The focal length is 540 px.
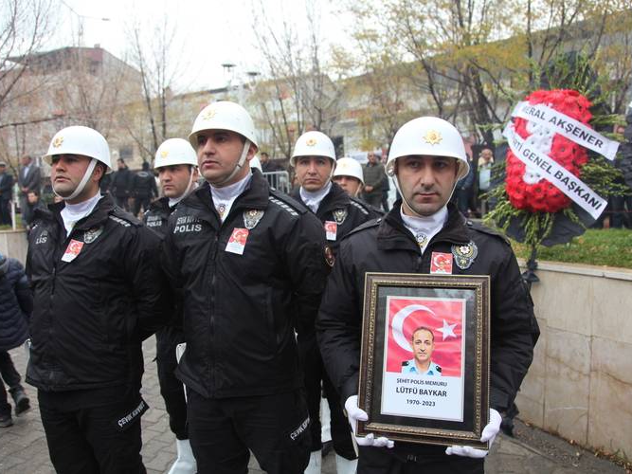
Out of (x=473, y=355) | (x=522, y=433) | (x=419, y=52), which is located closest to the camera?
(x=473, y=355)

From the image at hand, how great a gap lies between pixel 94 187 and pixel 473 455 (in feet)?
9.51

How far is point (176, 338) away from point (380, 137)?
17.9 meters

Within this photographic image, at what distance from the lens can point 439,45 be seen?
14.6 m

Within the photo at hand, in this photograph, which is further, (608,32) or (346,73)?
(346,73)

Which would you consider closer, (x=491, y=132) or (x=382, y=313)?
(x=382, y=313)

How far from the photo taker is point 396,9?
48.8 ft

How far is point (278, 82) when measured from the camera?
18.1 metres

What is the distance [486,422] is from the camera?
2.24 metres

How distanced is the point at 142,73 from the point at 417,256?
21.7 m

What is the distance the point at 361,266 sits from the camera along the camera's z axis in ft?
8.67

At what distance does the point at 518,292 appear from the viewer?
8.26ft

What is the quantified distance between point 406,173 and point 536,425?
353cm

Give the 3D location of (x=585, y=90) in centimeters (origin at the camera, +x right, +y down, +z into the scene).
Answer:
(233, -127, 466)

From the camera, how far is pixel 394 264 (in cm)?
260

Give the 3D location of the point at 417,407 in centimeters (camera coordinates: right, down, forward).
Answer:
(44, 73, 231)

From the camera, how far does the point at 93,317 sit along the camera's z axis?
10.7 feet

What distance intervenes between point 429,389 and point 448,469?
46cm

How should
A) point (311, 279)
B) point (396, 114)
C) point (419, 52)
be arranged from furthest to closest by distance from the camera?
point (396, 114), point (419, 52), point (311, 279)

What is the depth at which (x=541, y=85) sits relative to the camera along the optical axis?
4.88 meters

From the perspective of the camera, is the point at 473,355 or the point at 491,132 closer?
the point at 473,355

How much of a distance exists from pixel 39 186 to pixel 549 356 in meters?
14.9

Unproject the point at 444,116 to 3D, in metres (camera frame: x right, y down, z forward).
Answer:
(4.22, -3.96, 17.57)
